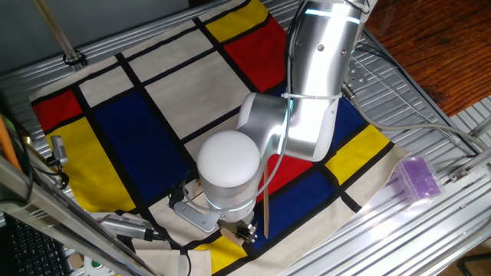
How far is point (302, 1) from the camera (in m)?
0.556
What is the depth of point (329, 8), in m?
0.526
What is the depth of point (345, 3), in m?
0.525
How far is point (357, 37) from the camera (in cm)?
102.9
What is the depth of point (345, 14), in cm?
53.0
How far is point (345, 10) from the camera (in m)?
0.528
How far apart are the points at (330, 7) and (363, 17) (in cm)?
47.5
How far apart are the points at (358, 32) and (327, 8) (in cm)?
53.1
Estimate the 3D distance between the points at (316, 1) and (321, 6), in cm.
1.3
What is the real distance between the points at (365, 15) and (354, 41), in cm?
10.7
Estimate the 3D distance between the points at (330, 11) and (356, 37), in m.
0.541
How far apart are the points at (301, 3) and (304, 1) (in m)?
0.015
